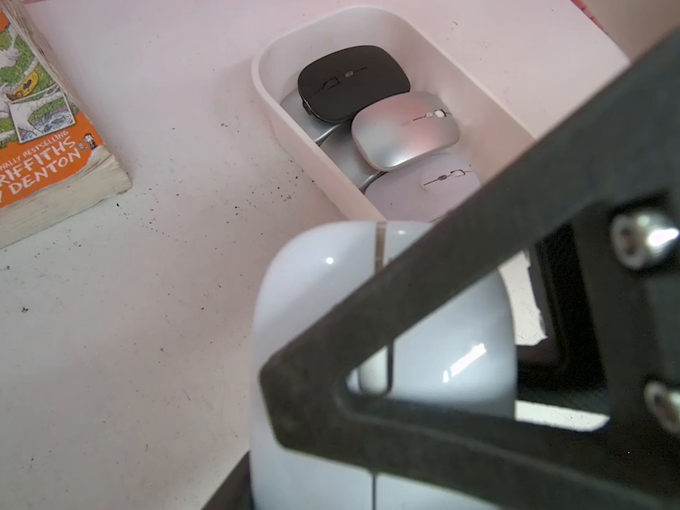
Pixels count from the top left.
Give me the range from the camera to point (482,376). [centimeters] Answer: 6.2
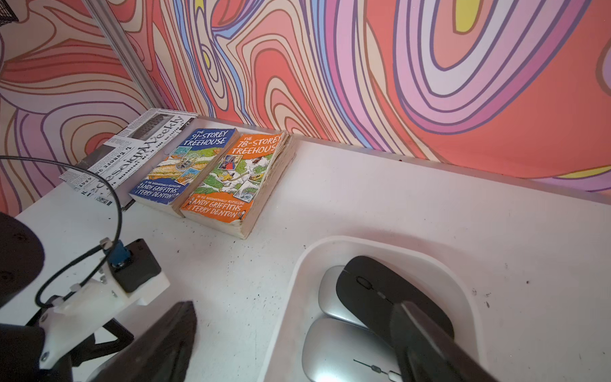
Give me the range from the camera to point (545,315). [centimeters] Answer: 24.5
